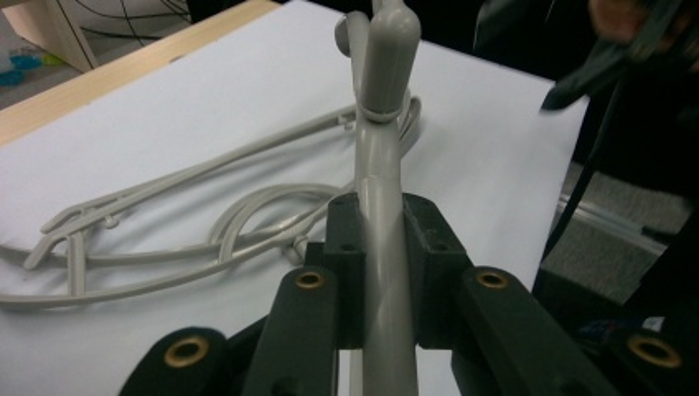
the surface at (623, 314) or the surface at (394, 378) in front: the surface at (394, 378)
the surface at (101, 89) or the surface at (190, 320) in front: the surface at (190, 320)
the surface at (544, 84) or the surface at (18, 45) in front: the surface at (544, 84)
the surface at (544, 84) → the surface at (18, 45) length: 2.130 meters
